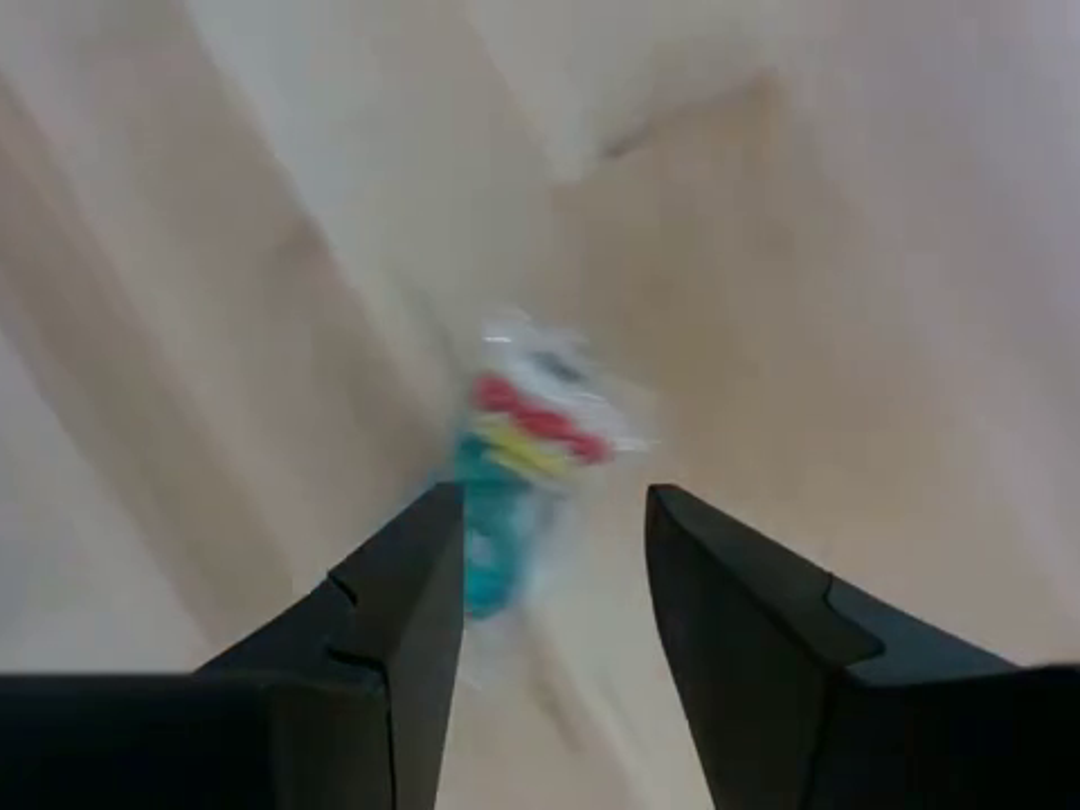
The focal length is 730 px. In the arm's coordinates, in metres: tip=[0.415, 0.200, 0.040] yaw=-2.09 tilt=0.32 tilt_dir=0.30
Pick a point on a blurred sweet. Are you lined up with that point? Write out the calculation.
Blurred sweet: pixel (520, 460)
Going straight down, the gripper lands at: (602, 471)
Error right in the picture ≈ -0.016 m
Error up in the picture ≈ 0.004 m
Picture right, in the arm's axes = (cos(yaw), sin(yaw)) = (cos(-2.09), sin(-2.09)) = (-0.496, -0.868)
Picture up, in the arm's axes = (-sin(yaw), cos(yaw)) = (0.868, -0.496)
Move = error right × picture right + error up × picture up = -0.016 × (-0.496, -0.868) + 0.004 × (0.868, -0.496) = (0.011, 0.012) m
Goal = tip + move = (0.415, 0.200) + (0.011, 0.012) = (0.426, 0.212) m
Distance to move = √(0.011² + 0.012²) = 0.016 m
Lined up (within 0.02 m)? 0.016 < 0.02, so yes
